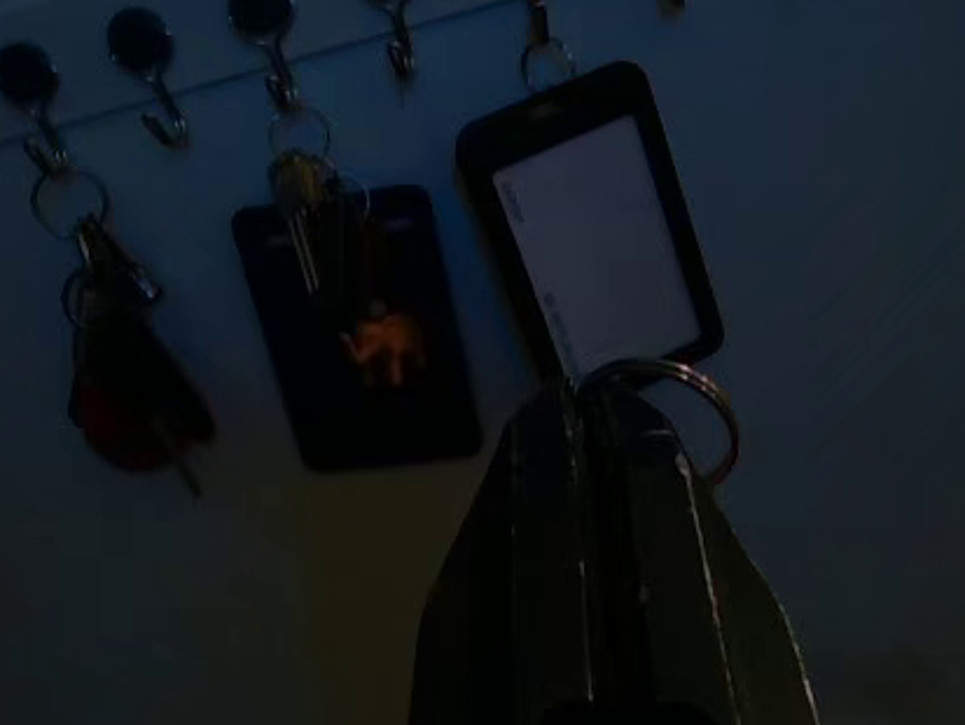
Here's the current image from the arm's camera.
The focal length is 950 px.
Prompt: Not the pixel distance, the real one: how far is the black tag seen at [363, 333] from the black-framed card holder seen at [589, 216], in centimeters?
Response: Best guess: 7.3 centimeters.

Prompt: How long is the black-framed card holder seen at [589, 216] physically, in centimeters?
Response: Maybe 8.0 centimeters.

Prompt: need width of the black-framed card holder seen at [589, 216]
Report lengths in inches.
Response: About 2.2 inches across.

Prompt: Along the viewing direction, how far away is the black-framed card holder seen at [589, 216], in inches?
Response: The black-framed card holder seen at [589, 216] sits about 10.5 inches away.

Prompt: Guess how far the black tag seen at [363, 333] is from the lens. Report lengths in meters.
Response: Around 0.274 meters.

